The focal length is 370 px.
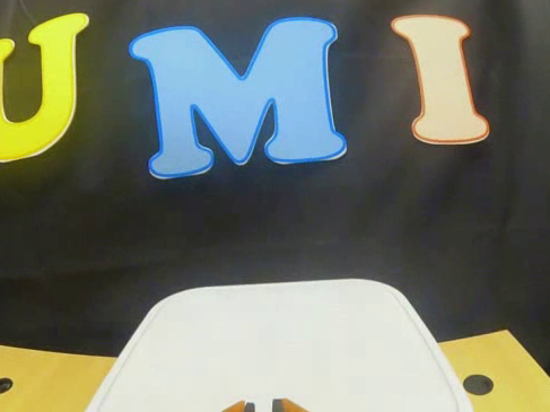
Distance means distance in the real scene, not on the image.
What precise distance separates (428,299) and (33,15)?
0.99 metres

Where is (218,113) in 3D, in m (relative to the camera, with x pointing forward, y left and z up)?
(0.556, 0.088, 0.168)

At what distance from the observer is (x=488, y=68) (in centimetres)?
56.1

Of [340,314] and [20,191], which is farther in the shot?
[20,191]

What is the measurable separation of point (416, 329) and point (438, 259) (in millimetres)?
450

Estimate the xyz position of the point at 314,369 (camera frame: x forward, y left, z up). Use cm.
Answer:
(18.4, -2.3, -10.4)

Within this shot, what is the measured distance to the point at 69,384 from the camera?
473 millimetres

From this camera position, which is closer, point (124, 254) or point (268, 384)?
point (268, 384)

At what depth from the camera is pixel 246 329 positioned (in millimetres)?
230

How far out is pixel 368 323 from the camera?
227 millimetres

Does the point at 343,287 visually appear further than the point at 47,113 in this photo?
No

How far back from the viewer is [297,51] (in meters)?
0.54

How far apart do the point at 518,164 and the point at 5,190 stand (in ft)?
3.22

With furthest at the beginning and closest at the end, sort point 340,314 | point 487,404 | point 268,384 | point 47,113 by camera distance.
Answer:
point 47,113, point 487,404, point 340,314, point 268,384

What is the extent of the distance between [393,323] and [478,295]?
53.2cm

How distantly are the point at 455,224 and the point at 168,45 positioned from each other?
0.61 m

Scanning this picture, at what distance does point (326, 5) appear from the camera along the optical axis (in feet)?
1.76

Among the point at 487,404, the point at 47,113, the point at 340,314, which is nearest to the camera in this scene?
the point at 340,314

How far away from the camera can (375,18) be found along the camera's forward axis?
1.778ft

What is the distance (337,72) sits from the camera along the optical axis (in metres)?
0.56

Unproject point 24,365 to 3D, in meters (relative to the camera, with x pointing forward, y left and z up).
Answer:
(0.507, 0.485, -0.327)

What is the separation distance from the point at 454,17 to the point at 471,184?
1.221ft

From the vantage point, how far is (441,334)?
64.0 cm
